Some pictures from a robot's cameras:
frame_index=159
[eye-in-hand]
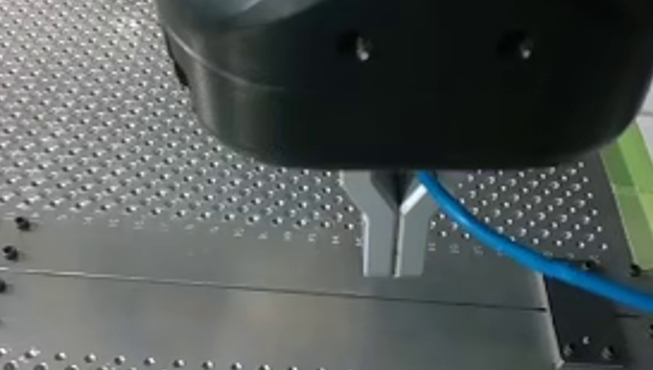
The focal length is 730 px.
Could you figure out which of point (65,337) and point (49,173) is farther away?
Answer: Point (49,173).
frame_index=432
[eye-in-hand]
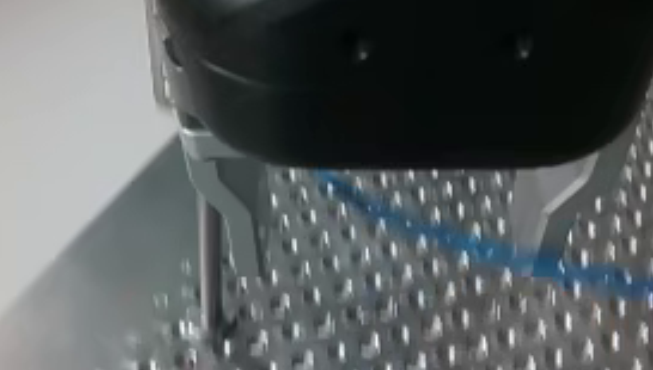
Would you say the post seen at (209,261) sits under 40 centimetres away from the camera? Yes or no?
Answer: Yes.
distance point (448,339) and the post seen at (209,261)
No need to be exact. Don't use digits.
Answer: Ten centimetres.
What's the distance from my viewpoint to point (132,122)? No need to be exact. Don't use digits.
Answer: Forty-two centimetres.
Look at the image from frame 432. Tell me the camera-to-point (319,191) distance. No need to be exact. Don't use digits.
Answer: Thirty-five centimetres.
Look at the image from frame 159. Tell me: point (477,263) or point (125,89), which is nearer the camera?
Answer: Point (477,263).
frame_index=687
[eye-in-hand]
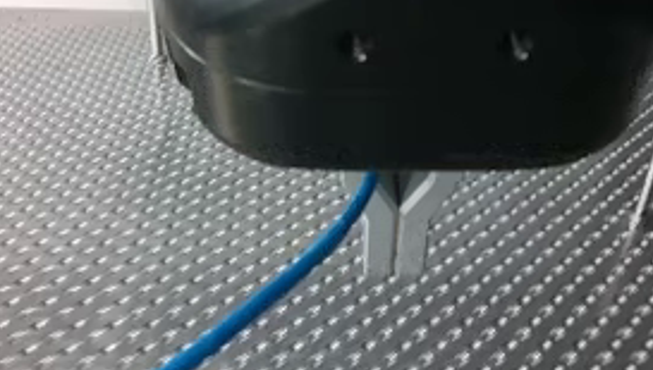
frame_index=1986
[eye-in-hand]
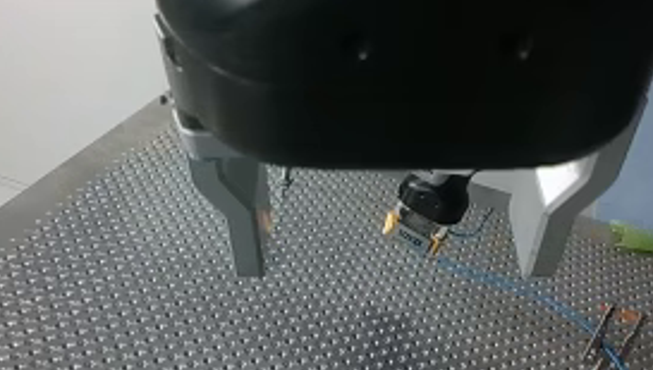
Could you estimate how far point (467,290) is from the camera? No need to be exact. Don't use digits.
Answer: Eighty-four centimetres.
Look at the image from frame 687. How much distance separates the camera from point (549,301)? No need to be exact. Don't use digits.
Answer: Forty-four centimetres.
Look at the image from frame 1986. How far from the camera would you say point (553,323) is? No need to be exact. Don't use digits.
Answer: Eighty-one centimetres.
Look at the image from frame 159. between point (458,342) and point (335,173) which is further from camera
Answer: Point (335,173).
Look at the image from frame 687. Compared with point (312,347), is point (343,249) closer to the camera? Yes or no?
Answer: No.
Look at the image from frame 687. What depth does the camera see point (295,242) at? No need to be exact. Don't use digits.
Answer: Forty-eight centimetres.
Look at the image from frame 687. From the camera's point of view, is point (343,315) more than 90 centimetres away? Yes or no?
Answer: No.
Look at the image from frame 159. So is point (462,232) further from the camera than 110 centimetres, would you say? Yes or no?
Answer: No.
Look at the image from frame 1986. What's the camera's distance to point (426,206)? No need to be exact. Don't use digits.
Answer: Seventy-four centimetres.
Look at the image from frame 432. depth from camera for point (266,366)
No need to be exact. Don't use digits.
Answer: Twenty-eight centimetres.
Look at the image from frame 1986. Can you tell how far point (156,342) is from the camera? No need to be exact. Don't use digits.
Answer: Sixty-eight centimetres.
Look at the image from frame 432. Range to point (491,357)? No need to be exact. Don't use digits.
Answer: Twenty-nine centimetres.
